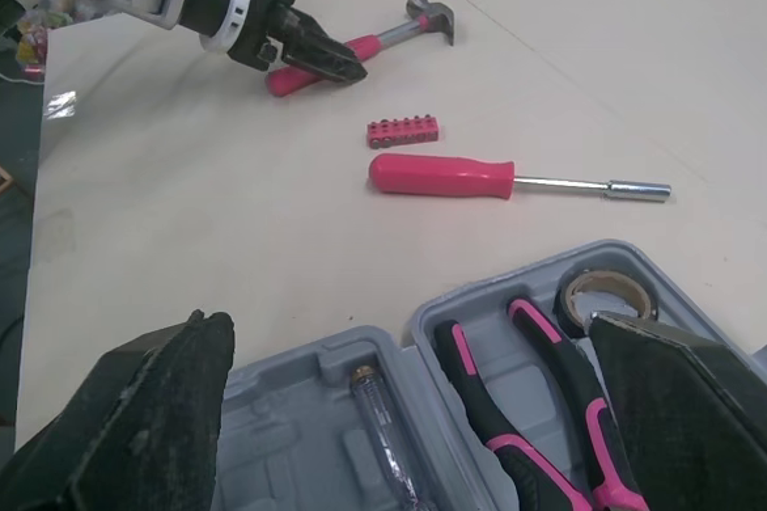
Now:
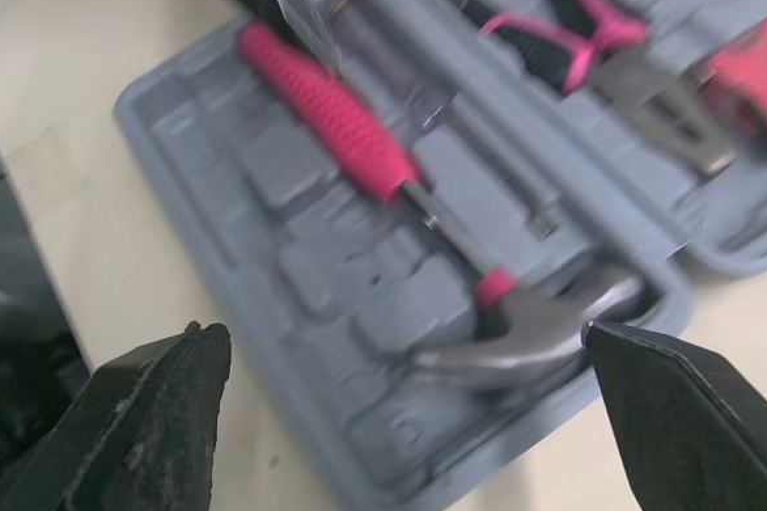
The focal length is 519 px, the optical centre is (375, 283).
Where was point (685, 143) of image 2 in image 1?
out of view
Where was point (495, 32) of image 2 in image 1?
[498, 455]
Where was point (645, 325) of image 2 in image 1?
out of view
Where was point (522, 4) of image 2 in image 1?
[534, 418]
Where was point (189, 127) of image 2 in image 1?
hidden
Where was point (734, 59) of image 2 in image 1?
out of view
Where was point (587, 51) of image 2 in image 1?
[586, 510]
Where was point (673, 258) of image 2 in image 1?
out of view
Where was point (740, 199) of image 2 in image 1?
out of view
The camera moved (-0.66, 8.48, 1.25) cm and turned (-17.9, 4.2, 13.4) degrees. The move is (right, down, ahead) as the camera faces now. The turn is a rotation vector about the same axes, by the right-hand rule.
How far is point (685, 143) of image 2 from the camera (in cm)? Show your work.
Match in image 1: out of view, so can't triangulate
Estimated depth: about 16.5 cm
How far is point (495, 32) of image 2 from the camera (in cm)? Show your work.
Match in image 1: (498, 455)
Lens distortion: small
Corrected for the turn = (498, 455) rotated by (17.9, -4.2, -13.4) degrees = (470, 261)
Disparity in y = 261 - 32 = 229 px
Pixels from centre = 261 - 283 = -22 px
Depth = (focal length * move down - pixels from centre * move ahead) / disparity = (519 * 8.48 - (-22) * 1.25) / 229 = (4401.12 - (-27.5)) / 229 = 4428.62 / 229 = 19.3 cm
